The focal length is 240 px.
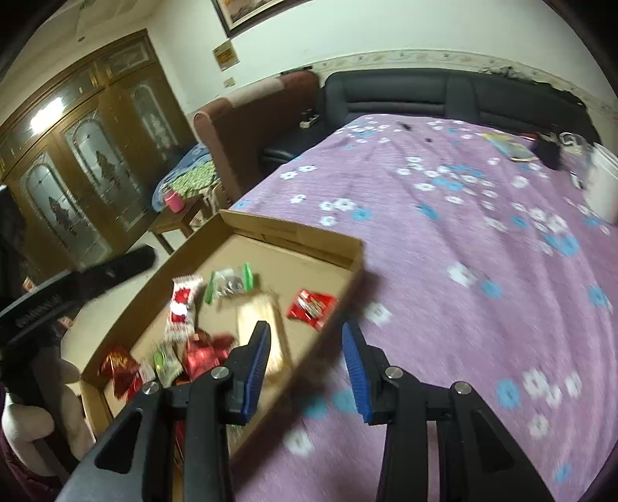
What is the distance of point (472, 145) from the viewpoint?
0.32 m

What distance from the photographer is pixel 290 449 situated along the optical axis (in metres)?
0.13

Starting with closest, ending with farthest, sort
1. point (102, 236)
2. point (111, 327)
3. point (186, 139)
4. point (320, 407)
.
point (320, 407) < point (111, 327) < point (102, 236) < point (186, 139)

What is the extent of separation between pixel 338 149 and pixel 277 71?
1.80m

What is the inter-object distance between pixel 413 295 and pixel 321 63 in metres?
1.85

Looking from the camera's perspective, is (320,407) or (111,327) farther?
(111,327)

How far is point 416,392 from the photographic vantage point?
6.5 centimetres

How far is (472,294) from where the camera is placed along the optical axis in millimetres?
163

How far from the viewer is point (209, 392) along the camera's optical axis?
0.209 feet

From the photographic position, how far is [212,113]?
0.95 metres

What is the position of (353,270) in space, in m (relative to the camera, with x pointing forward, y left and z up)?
(0.171, -0.035, -0.003)

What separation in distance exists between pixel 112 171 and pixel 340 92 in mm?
2592

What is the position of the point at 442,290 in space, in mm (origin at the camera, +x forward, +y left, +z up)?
(176, -115, -21)

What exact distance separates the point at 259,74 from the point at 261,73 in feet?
0.08

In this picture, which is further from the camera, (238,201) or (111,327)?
(238,201)

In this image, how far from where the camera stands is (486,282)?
0.537 ft

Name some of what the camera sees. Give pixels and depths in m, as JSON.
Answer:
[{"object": "small red packet", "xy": [311, 303], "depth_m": 0.193}]

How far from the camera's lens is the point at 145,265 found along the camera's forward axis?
5.16 inches
